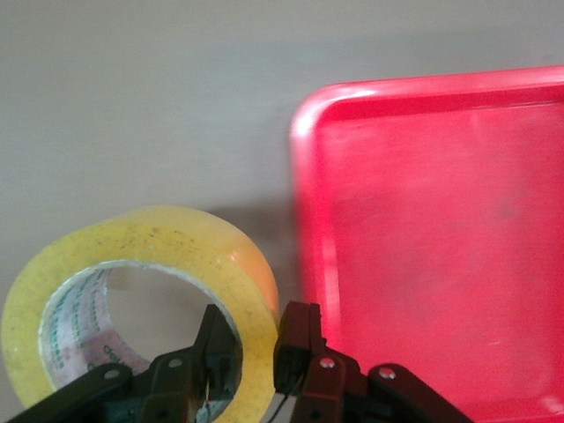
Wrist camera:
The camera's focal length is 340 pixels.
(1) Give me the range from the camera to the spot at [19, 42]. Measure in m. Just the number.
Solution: 0.264
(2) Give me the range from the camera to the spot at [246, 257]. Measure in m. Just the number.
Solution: 0.140
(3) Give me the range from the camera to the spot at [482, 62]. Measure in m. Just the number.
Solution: 0.271
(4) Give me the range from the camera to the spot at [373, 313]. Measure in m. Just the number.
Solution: 0.296
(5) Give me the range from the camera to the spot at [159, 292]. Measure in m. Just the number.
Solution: 0.293
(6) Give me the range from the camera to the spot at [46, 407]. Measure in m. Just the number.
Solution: 0.088
